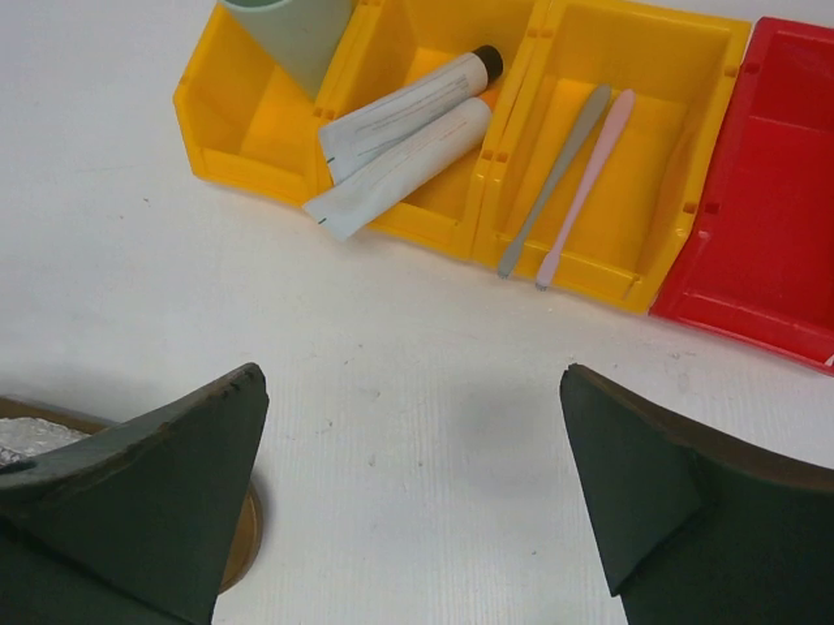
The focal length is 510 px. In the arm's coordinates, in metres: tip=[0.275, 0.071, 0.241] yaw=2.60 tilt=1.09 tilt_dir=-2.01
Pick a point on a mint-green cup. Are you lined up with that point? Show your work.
Mint-green cup: at (300, 31)
Where the gripper would land if lowered straight down: (475, 401)
Error right in the picture ≈ -0.103 m
Error up in the picture ≈ 0.236 m
Picture right, in the arm's axes = (cos(yaw), sin(yaw)) = (cos(2.60), sin(2.60)) = (-0.857, 0.516)
Picture up, in the arm's axes = (-sin(yaw), cos(yaw)) = (-0.516, -0.857)
Move = error right * picture right + error up * picture up = -0.103 * (-0.857, 0.516) + 0.236 * (-0.516, -0.857) = (-0.034, -0.255) m
Target = tip + move = (0.275, 0.071) + (-0.034, -0.255) = (0.241, -0.184) m
Length of the move = sqrt((-0.034)^2 + (-0.255)^2) = 0.257 m
Lined up (within 0.02 m)? 0.257 >= 0.02, so no
